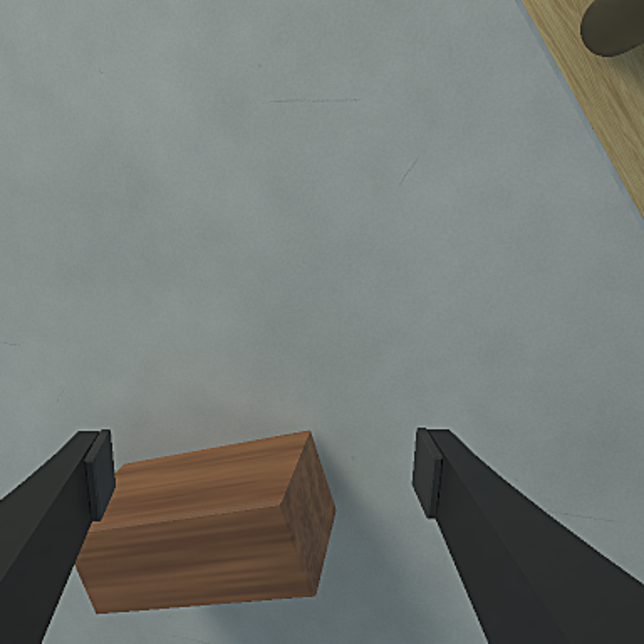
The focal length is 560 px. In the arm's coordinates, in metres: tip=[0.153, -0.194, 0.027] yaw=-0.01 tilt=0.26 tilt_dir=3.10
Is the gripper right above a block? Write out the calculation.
Block: at (212, 529)
Where the gripper would land: (315, 357)
Offset right in the picture ≈ -0.024 m
Offset up in the picture ≈ -0.043 m
Picture right, in the arm's axes = (cos(yaw), sin(yaw)) = (cos(-0.01), sin(-0.01)) = (1.000, -0.010)
Picture up, in the arm's axes = (-sin(yaw), cos(yaw)) = (0.010, 1.000)
Move = offset right × picture right + offset up × picture up = -0.024 × (1.000, -0.010) + (-0.043) × (0.010, 1.000) = (-0.024, -0.043) m
Target = tip + move = (0.153, -0.194) + (-0.024, -0.043) = (0.129, -0.237) m
Length of the move = √((-0.024)² + (-0.043)²) = 0.049 m
Lined up (within 0.02 m)? 0.049 ≥ 0.02, so no
